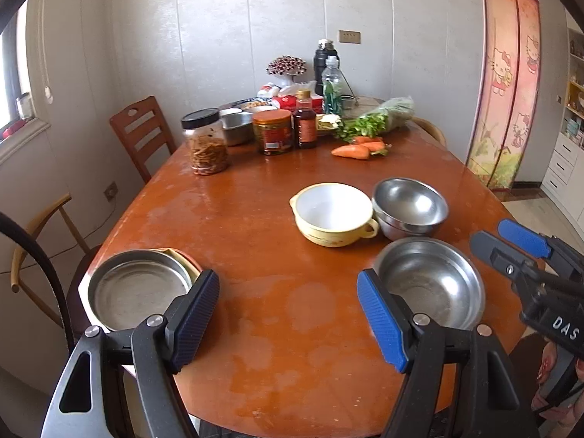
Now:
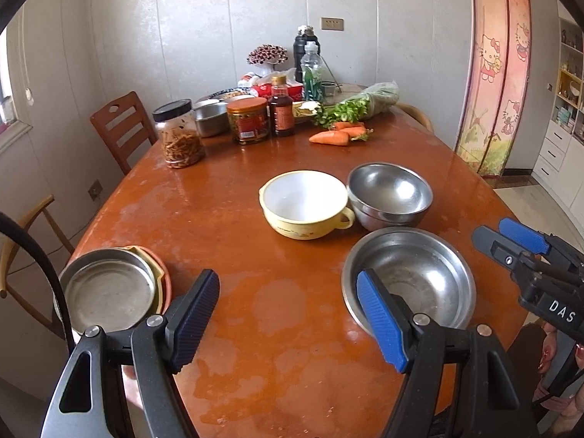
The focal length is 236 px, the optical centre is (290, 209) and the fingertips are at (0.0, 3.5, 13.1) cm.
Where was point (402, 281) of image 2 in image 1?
[420, 286]
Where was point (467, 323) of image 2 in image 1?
[475, 325]
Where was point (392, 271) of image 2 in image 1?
[411, 276]
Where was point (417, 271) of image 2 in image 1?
[433, 277]
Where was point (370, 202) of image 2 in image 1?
[393, 214]
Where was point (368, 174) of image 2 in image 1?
[390, 188]
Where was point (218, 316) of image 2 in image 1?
[253, 316]
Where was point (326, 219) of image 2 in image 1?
[354, 229]
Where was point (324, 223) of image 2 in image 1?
[352, 232]
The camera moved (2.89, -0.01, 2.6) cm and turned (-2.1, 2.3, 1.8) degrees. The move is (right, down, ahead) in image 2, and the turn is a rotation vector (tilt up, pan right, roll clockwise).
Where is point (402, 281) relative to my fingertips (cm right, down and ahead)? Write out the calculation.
Match in image 1: (420, 286)
Lens distortion: too large to triangulate
Estimated depth ≈ 24.4 cm
Right of the camera ≈ 13.1 cm
Down from the camera ≈ 8.4 cm
From the fingertips = (right, down, depth) - fingertips = (13.1, 8.4, 24.4) - (0.0, 3.5, 13.1) = (13.1, 4.9, 11.3) cm
Would closing now pinch that exact spot? no
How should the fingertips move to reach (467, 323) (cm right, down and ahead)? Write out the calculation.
Match in image 1: (475, 325)
Lens distortion: too large to triangulate
Estimated depth ≈ 15.2 cm
Right of the camera ≈ 16.3 cm
Down from the camera ≈ 10.5 cm
From the fingertips = (right, down, depth) - fingertips = (16.3, 10.5, 15.2) - (0.0, 3.5, 13.1) = (16.3, 7.0, 2.1) cm
Would closing now pinch that exact spot? no
